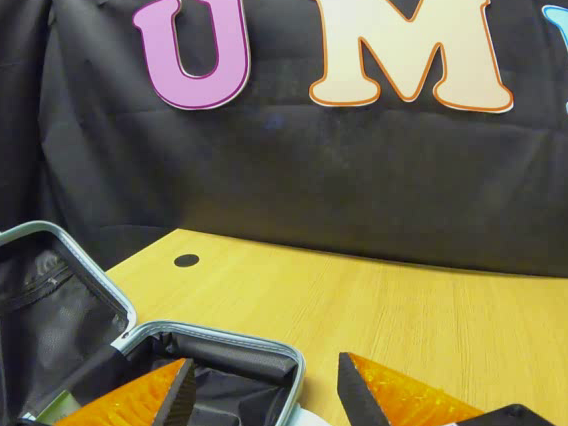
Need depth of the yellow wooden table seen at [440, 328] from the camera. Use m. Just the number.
0.418
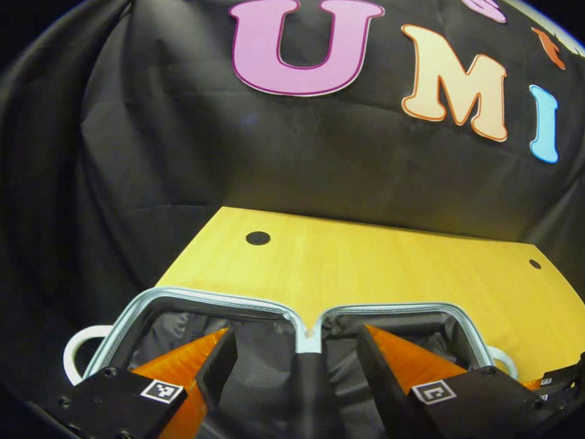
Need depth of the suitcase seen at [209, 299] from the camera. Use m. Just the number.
0.280
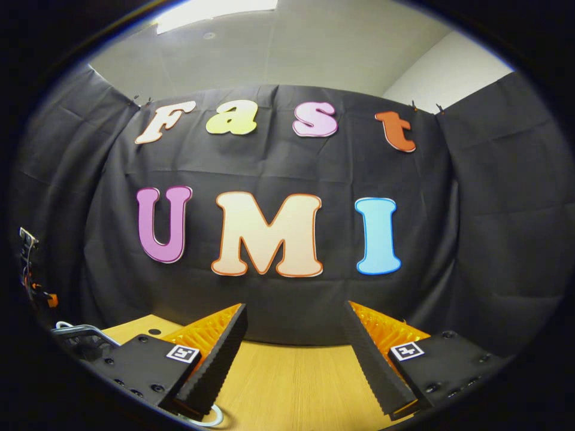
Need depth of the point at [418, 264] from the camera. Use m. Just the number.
0.590
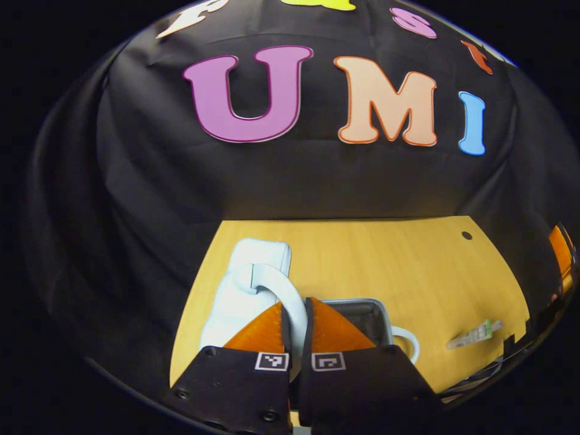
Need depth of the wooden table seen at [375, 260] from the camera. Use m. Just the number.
0.529
